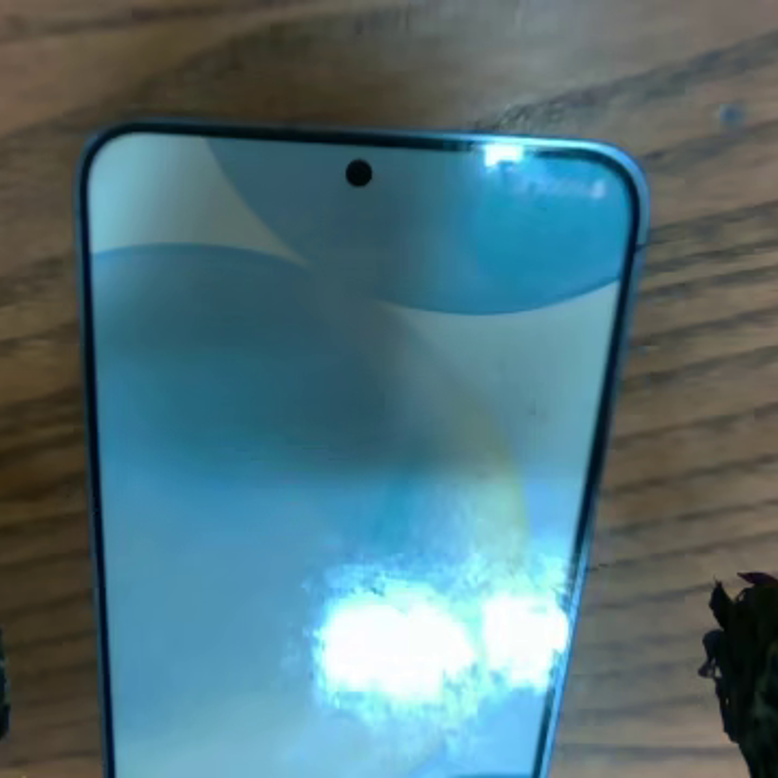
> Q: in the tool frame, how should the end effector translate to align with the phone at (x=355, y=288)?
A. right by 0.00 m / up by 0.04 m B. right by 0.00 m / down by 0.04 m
A
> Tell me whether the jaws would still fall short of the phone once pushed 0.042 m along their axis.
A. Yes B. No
B
